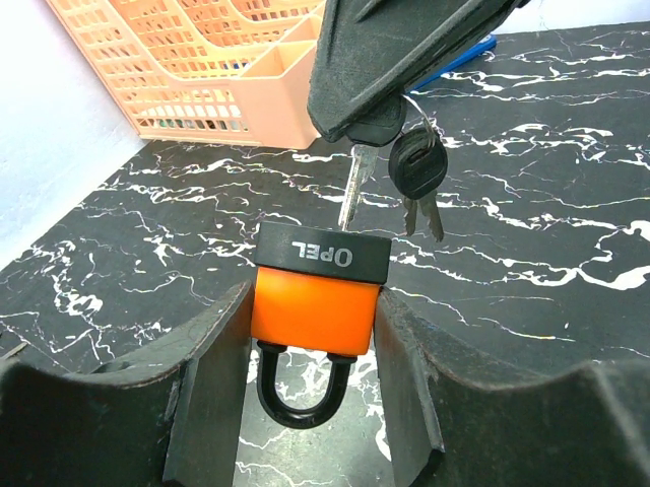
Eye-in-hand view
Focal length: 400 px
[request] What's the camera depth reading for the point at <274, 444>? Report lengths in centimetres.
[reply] The depth is 23.9 cm.
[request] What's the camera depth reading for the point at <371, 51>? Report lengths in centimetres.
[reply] The depth is 12.6 cm.
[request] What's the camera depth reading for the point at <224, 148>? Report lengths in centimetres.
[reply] The depth is 51.9 cm.
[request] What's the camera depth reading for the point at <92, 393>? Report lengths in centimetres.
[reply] The depth is 4.5 cm.
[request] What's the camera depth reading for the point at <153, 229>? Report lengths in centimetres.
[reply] The depth is 43.6 cm.
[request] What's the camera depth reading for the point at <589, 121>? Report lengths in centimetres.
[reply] The depth is 35.8 cm.
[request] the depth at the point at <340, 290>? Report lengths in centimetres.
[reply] The point at <340, 290> sits about 12.9 cm away.
